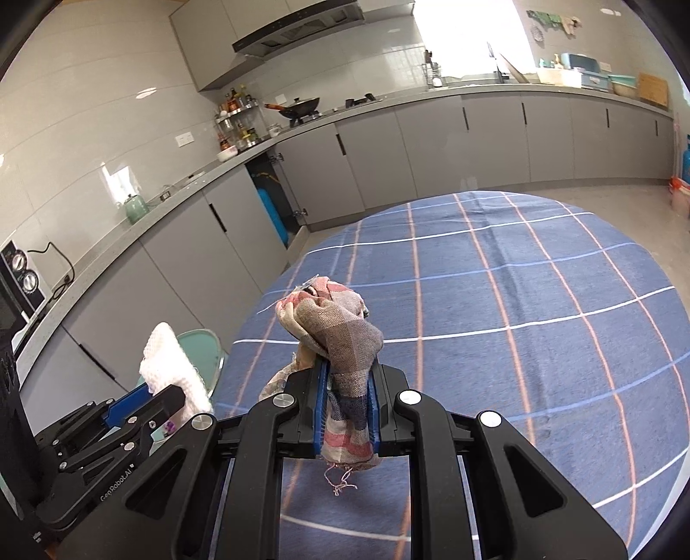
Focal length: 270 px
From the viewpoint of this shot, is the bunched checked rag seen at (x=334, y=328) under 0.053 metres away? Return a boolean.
false
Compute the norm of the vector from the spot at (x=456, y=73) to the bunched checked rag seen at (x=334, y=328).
about 2.336 metres
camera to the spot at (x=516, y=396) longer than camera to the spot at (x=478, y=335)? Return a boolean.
false
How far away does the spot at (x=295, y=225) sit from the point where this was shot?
about 1.985 metres
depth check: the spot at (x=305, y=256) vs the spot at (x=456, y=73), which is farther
the spot at (x=456, y=73)
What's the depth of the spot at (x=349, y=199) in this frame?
about 1.795 metres
